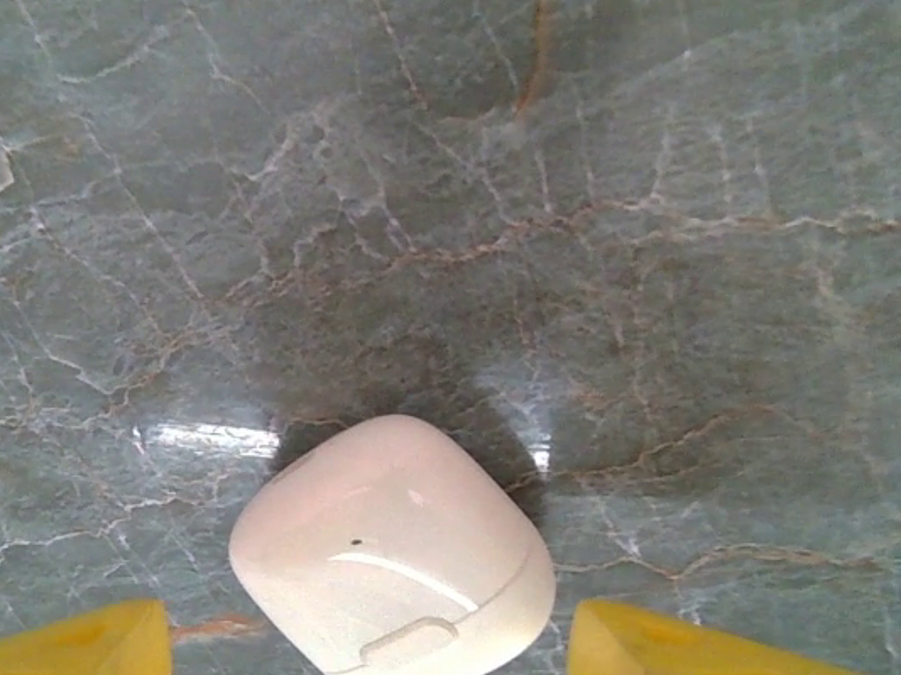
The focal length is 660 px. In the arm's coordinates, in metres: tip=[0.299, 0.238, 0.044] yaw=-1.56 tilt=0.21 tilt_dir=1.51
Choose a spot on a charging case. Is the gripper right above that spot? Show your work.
Charging case: pixel (391, 560)
Where the gripper would land: (376, 607)
Offset right in the picture ≈ 0.002 m
Offset up in the picture ≈ 0.009 m
Picture right, in the arm's axes = (cos(yaw), sin(yaw)) = (cos(-1.56), sin(-1.56)) = (0.011, -1.000)
Picture up, in the arm's axes = (-sin(yaw), cos(yaw)) = (1.000, 0.011)
Move = offset right · picture right + offset up · picture up = 0.002 · (0.011, -1.000) + 0.009 · (1.000, 0.011) = (0.009, -0.002) m
New position = tip + move = (0.299, 0.238) + (0.009, -0.002) = (0.308, 0.236) m
Length of the move = √(0.009² + (-0.002)²) = 0.009 m
Lined up (within 0.02 m)? 0.009 < 0.02, so yes
